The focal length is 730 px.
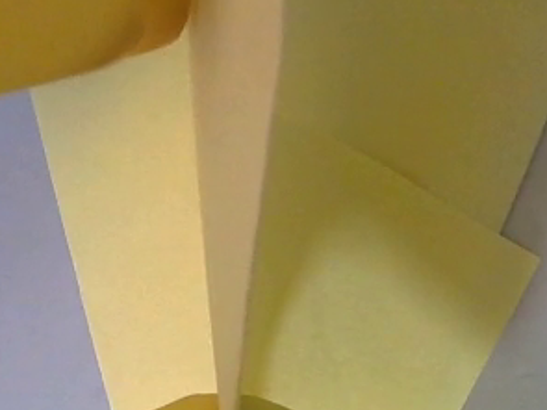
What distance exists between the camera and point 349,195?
0.297 feet

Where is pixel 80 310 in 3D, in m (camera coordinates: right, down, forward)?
(-0.042, 0.023, 0.155)

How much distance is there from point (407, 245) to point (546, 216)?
0.016 m

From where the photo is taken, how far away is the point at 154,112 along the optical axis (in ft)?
0.413

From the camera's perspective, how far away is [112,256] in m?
0.143

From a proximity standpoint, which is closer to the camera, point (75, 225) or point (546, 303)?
point (546, 303)

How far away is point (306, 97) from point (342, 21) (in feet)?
0.034

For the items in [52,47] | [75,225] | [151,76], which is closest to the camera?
[52,47]

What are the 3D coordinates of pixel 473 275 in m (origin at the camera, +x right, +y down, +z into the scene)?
(0.022, 0.008, 0.084)

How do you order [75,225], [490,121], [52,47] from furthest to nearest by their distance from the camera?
[75,225] > [490,121] > [52,47]

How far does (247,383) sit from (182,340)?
0.085 feet

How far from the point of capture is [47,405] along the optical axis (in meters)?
0.172

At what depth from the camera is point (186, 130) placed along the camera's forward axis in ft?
0.394

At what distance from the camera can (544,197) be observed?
79 mm

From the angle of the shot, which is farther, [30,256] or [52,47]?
[30,256]

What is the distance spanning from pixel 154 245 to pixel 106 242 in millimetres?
17

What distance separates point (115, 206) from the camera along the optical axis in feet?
0.459

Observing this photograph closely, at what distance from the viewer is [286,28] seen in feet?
0.295

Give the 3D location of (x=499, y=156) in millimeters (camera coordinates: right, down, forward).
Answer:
(24, -5, 80)

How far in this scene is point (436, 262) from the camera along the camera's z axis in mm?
86

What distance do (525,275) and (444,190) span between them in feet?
0.041

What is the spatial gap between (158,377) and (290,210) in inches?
2.24

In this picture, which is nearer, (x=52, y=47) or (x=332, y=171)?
(x=52, y=47)
